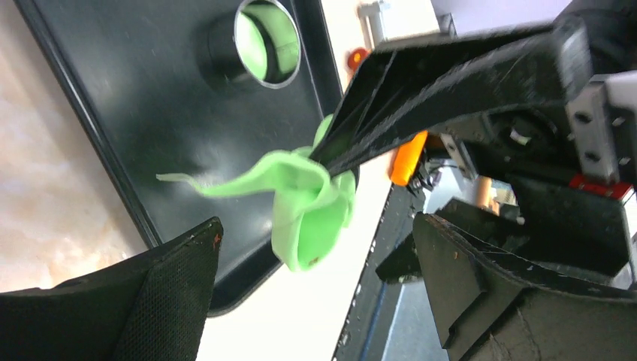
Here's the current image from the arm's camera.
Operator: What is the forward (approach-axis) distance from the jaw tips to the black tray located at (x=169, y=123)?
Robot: 98 mm
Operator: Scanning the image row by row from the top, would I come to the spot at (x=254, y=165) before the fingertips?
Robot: Yes
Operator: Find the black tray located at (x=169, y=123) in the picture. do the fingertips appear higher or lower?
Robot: Lower
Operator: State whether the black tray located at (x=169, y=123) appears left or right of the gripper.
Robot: Left
